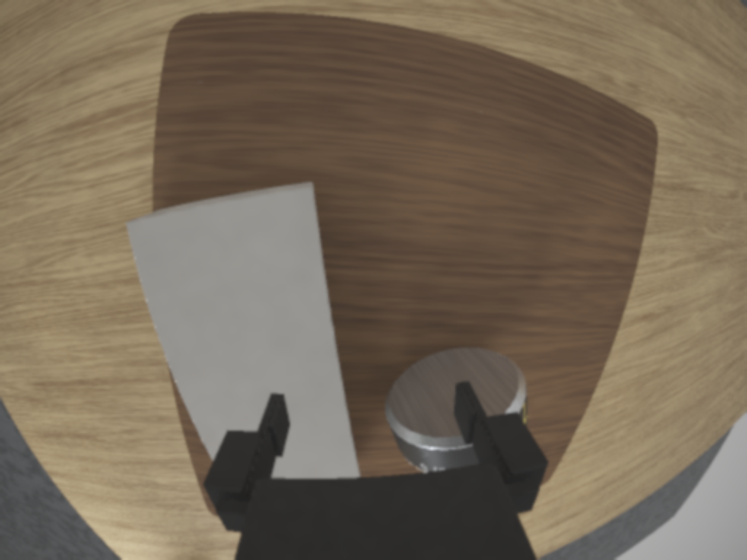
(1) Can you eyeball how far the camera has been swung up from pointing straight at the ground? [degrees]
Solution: roughly 21 degrees
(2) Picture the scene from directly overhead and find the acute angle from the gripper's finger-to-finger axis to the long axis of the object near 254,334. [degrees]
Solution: roughly 87 degrees
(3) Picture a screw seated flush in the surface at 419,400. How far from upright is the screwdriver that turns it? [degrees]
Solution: roughly 90 degrees
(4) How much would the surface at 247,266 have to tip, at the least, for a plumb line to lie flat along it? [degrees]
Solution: roughly 90 degrees
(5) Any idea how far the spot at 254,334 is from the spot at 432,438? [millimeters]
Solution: roughly 102 millimetres
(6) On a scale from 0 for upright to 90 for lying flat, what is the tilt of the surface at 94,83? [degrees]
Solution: roughly 90 degrees
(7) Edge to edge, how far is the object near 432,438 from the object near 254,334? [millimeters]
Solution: roughly 21 millimetres
